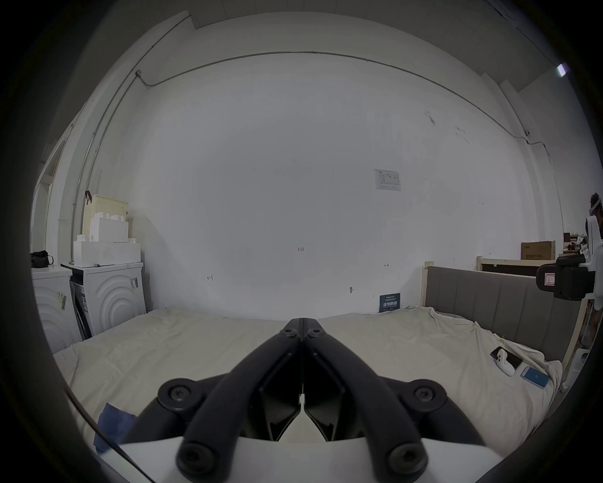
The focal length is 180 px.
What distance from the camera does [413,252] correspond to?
46.19 inches

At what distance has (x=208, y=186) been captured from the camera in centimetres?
115.6

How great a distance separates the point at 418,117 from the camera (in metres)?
1.226

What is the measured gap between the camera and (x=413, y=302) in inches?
45.52

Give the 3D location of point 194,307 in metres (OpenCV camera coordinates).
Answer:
(-0.794, 0.482, 1.112)

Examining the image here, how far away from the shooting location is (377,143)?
1200 mm

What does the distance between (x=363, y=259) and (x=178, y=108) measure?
221.7 cm

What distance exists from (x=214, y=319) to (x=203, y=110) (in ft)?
5.706

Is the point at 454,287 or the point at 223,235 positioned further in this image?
the point at 223,235

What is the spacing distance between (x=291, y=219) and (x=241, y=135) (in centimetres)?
78.8

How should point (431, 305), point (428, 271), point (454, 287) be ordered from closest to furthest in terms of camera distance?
point (454, 287) < point (431, 305) < point (428, 271)

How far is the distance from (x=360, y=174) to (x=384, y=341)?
1.077 m

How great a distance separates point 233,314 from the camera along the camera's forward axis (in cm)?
111.8

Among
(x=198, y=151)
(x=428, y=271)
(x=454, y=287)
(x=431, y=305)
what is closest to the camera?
(x=454, y=287)

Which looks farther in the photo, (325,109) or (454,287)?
(325,109)

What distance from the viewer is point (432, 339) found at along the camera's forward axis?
1.991 feet

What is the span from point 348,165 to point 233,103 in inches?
45.45

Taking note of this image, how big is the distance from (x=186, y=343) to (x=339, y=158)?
1.470 m

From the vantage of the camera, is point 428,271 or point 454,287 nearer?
point 454,287

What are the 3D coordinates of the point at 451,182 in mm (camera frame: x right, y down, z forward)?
(1388, -555, 1208)

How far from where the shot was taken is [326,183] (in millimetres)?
1179

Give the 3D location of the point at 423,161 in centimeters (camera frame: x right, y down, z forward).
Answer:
(105.1, -69.4, 120.6)

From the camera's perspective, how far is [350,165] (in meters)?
1.188
